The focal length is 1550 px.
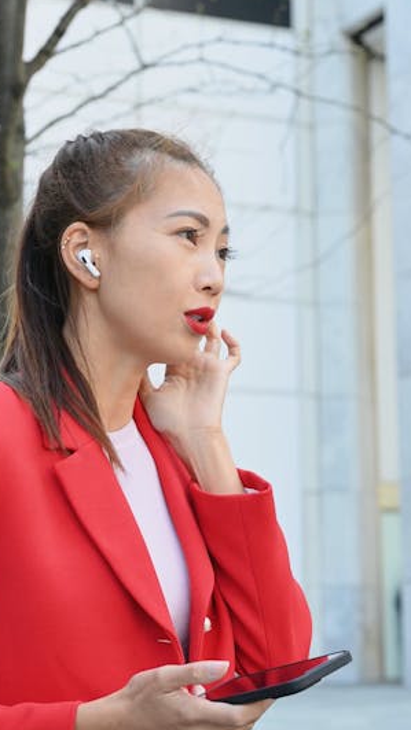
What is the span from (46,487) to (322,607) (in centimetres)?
2156

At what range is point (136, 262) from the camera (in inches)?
94.6

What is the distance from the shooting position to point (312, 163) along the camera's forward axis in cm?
2408

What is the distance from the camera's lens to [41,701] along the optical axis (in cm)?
215

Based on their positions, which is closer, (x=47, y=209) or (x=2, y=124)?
(x=47, y=209)

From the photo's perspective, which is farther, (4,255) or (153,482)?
(4,255)

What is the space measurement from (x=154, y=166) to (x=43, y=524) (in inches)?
24.5

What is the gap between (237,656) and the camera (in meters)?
2.46

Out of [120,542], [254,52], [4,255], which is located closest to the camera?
[120,542]

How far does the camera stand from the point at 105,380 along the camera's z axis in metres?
2.47

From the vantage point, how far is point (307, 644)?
8.11ft

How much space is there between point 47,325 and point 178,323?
0.22 metres

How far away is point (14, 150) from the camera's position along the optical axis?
5975 mm

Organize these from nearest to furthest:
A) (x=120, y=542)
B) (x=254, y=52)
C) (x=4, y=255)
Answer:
1. (x=120, y=542)
2. (x=4, y=255)
3. (x=254, y=52)

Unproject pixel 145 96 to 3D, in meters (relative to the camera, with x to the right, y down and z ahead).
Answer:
(-0.87, -3.85, 22.14)

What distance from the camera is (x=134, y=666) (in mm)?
2193

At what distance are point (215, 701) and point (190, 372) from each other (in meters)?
0.78

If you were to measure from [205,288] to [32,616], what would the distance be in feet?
1.94

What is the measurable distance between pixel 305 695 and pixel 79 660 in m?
19.4

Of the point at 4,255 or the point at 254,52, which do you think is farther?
the point at 254,52

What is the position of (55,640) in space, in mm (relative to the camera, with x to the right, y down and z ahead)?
(-207, 380, 2142)

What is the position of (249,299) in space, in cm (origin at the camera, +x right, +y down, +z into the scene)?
(66, -98, 2331)

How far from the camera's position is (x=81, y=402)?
2.40m
